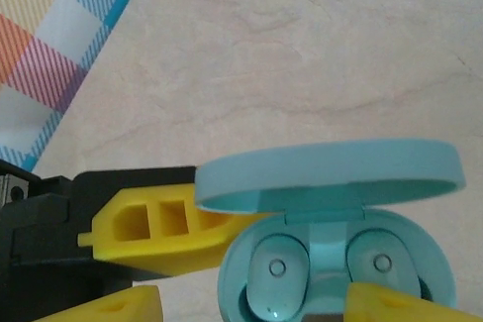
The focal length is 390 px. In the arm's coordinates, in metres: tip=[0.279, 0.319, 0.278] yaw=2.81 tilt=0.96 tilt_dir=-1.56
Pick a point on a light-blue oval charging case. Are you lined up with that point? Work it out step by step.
Light-blue oval charging case: pixel (241, 314)
Where the gripper would land, going straight down: (262, 306)
Gap right in the image ≈ -0.007 m
Gap up in the image ≈ -0.002 m
Image right, in the arm's axes = (cos(yaw), sin(yaw)) = (cos(2.81), sin(2.81)) = (-0.946, 0.326)
Image up, in the arm's axes = (-sin(yaw), cos(yaw)) = (-0.326, -0.946)
Move = gap right × image right + gap up × image up = -0.007 × (-0.946, 0.326) + (-0.002) × (-0.326, -0.946) = (0.007, 0.000) m
Target = tip + move = (0.279, 0.319) + (0.007, 0.000) = (0.286, 0.319) m
Distance to move = √(0.007² + 0.000²) = 0.007 m
Lined up (within 0.02 m)? 0.007 < 0.02, so yes
